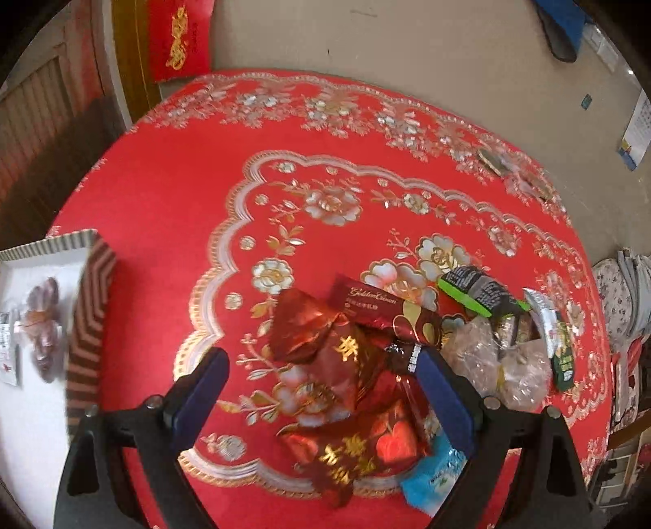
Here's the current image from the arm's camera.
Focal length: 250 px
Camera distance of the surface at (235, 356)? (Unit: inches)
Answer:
5.4 inches
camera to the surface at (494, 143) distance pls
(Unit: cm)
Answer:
36.5 centimeters
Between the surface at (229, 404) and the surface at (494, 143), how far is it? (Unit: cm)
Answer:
58.9 centimeters
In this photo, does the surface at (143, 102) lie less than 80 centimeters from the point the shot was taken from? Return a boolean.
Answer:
True
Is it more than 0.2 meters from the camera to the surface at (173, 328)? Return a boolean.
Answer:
False
